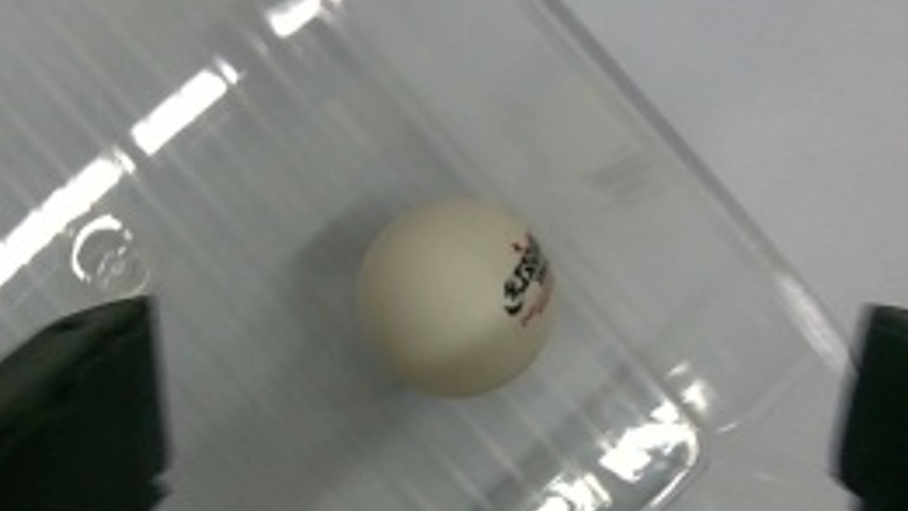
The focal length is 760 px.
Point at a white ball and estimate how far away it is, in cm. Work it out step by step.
Pixel: (454, 272)
Edge pixels: (360, 297), (551, 297)
Size in pixels = 551 - 360 = 191 px
Actual size: about 3.9 cm
Distance = focal length * actual size / size in pixels = 760 * 3.9 / 191 = 15.5 cm
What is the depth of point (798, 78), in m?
0.190
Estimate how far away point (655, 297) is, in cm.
18.5
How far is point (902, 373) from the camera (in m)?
0.080
